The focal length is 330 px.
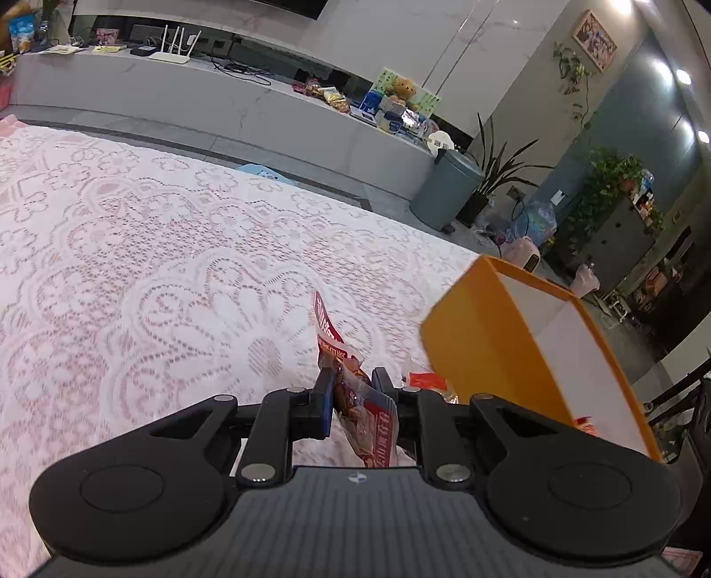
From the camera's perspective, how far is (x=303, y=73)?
1439 millimetres

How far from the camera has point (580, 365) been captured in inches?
14.31

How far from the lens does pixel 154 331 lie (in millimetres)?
217

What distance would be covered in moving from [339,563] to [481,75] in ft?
6.814

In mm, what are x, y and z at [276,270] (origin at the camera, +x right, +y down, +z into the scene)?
(-82, -27, 326)

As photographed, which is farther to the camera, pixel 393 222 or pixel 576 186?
pixel 576 186

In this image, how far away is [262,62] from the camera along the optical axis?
134.8 cm

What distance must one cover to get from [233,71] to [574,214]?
8.494 ft

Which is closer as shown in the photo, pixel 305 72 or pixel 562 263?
pixel 305 72

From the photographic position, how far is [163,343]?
21.5cm

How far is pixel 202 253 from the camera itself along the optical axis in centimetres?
29.4

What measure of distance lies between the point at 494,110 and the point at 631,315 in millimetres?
3508

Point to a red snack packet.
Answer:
(331,331)

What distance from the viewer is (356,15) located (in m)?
1.186

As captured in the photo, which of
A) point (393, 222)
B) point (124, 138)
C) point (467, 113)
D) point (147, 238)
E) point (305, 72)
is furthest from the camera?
point (467, 113)

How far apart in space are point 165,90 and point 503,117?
1.868 metres

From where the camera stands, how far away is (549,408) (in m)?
0.204

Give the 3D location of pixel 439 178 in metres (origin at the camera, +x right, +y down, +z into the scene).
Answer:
(0.402, -0.592, 1.548)
